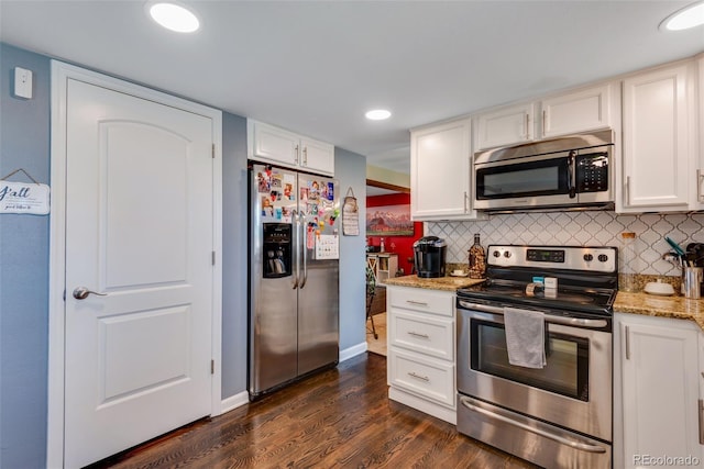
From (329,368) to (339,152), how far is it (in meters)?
2.11

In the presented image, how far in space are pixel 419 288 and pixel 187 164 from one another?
70.6 inches

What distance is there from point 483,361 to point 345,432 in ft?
3.24

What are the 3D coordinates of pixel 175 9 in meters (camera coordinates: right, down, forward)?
(-0.71, -0.90, 1.35)

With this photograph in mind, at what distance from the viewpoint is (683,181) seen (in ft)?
5.74

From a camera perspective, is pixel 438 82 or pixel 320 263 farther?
pixel 320 263

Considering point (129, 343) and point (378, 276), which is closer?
point (129, 343)

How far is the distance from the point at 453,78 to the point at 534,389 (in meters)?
1.83

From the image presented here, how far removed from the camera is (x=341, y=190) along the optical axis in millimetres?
3393

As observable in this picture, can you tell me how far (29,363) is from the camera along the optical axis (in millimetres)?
1655

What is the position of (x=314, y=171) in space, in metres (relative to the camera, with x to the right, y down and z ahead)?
(-0.35, -0.57, 3.08)

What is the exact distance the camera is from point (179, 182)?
7.13 feet

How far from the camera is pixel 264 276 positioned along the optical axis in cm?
262

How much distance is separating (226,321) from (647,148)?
9.30ft

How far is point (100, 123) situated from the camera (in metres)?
1.87

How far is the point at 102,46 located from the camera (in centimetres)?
161

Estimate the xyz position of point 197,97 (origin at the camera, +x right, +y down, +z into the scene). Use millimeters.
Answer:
(-1004, -893, 2188)

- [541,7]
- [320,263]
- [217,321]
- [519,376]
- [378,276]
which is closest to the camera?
[541,7]

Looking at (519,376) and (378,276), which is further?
(378,276)

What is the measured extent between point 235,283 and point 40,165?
130 centimetres

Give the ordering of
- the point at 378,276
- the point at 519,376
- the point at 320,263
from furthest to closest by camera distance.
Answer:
the point at 378,276 → the point at 320,263 → the point at 519,376

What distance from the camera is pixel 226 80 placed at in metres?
1.96

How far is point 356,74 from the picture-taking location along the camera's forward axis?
1871 mm
